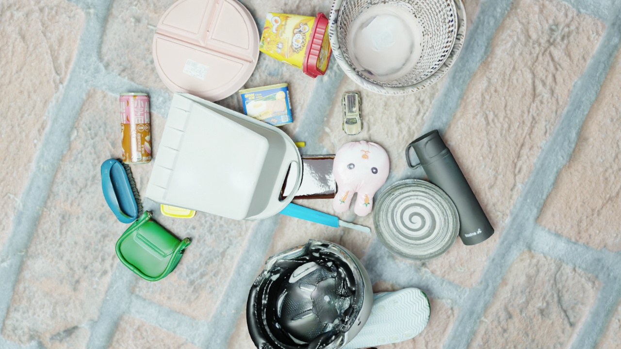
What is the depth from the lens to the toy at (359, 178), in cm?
92.9
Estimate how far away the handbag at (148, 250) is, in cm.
95.9
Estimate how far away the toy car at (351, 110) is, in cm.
92.4
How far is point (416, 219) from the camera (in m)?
0.922
